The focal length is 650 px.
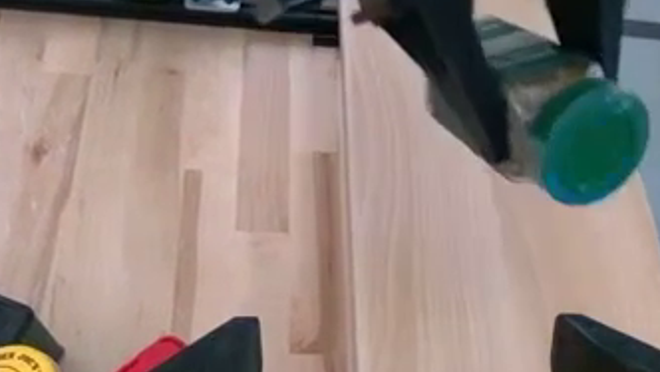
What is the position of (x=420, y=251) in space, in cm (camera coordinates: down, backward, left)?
(3.8, -37.1, -5.3)

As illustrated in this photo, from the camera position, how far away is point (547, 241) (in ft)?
1.27

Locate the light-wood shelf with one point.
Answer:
(490,303)

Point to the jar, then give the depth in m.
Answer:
[551,106], 0.229 m

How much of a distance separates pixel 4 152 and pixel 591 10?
46.2 cm

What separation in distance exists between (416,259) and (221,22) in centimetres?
35.8

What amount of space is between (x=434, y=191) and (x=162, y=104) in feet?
0.94

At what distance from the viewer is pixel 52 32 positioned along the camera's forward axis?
1.971 feet

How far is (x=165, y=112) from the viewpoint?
1.876ft

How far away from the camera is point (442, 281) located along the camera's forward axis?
363mm

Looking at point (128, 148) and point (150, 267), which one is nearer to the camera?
point (150, 267)

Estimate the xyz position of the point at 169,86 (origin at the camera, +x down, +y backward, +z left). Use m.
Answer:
(-0.087, -0.587, 0.141)

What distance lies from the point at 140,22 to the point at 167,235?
22.4cm

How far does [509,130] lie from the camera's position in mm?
243

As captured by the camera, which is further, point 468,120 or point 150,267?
point 150,267

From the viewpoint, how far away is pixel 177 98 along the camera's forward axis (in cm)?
58.1

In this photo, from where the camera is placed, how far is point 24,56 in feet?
1.91

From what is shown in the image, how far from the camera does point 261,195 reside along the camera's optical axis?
0.54 meters

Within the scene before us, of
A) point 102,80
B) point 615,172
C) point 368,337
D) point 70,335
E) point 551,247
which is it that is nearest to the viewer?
point 615,172
